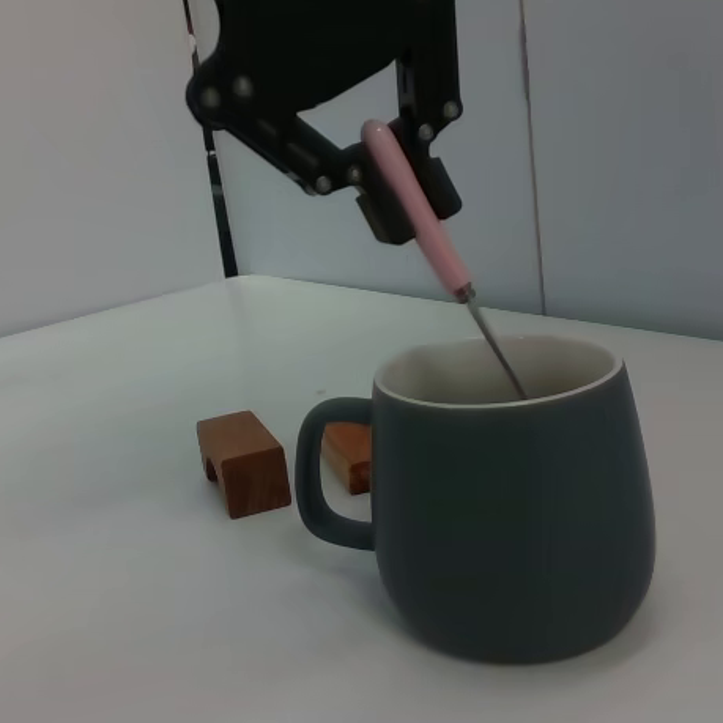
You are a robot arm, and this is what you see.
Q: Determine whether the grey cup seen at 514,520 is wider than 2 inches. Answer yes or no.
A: yes
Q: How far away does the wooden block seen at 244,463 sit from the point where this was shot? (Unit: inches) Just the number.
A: 16.9
